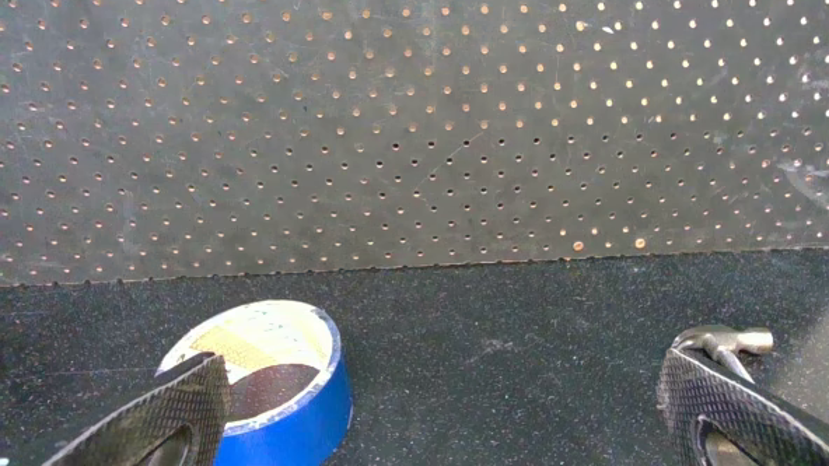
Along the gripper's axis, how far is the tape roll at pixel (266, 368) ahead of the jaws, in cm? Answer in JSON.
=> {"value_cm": 13.6}
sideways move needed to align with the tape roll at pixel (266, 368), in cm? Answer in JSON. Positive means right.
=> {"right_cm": -11.7}
